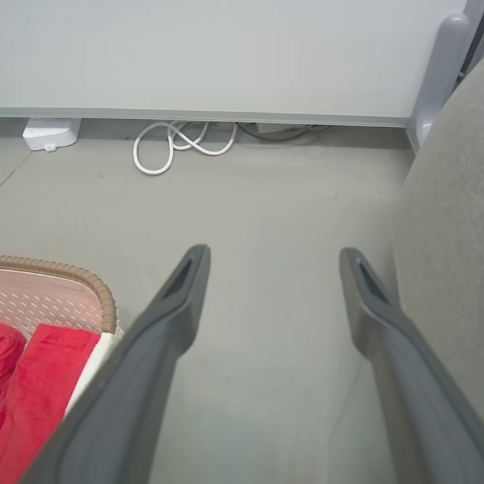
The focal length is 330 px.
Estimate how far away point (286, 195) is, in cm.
56.6
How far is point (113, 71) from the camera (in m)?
0.538
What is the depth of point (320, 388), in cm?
37.5
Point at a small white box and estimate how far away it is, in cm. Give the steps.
Position in the image: (52, 132)
Opposite edges: (22, 134), (77, 134)
Span in the image = 77 − 22 = 55 px
Physical span ≈ 10.3 cm
Depth = focal length × physical span ÷ span in the image = 330 × 10.3 ÷ 55 = 61.8 cm
